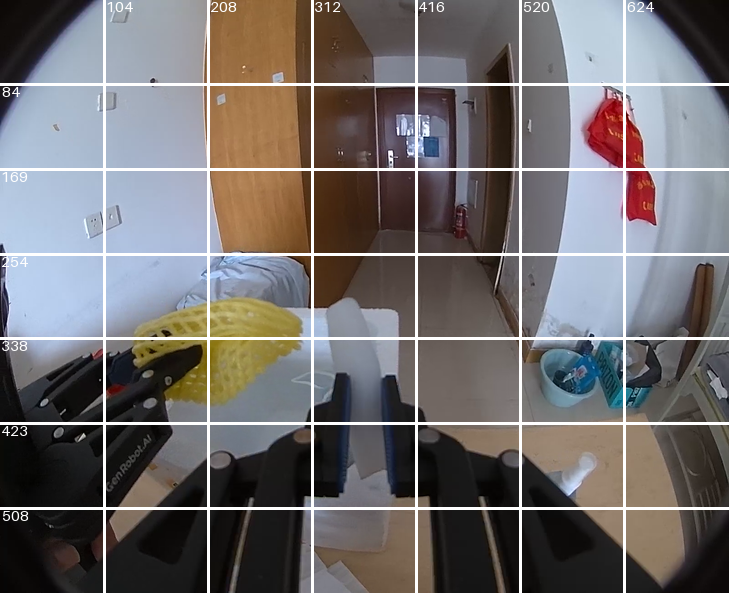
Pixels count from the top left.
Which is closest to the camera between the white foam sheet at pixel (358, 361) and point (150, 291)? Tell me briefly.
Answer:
The white foam sheet at pixel (358, 361), I think.
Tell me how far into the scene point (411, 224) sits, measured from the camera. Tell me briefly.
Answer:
368.4 centimetres or so.
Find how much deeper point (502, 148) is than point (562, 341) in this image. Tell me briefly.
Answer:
Roughly 67.6 centimetres.
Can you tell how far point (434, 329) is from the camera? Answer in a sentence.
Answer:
Point (434, 329) sits about 176.5 centimetres away.
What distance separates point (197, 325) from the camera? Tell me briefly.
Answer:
Somewhere near 13.1 centimetres.
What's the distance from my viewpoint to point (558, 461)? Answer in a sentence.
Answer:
It's about 24.5 centimetres away.
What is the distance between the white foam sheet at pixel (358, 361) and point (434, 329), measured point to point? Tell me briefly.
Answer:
Just about 169.3 centimetres.
